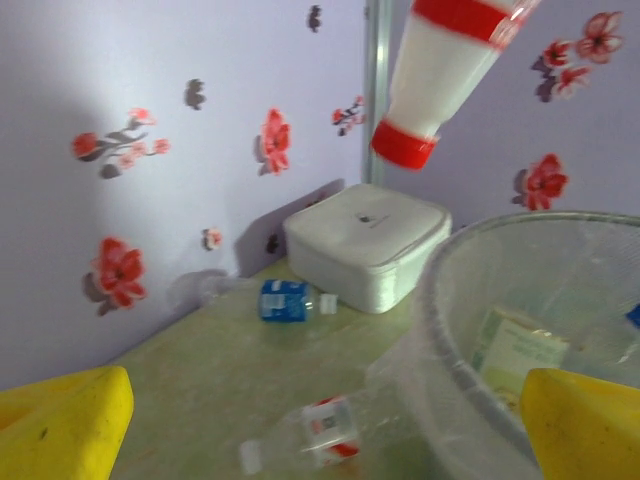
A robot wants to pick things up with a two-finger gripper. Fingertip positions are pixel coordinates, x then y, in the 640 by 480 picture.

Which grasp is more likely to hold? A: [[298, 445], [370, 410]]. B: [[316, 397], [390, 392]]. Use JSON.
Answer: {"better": "A", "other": "slips"}

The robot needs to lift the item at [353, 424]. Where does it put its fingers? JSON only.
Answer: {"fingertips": [[297, 443], [370, 413]]}

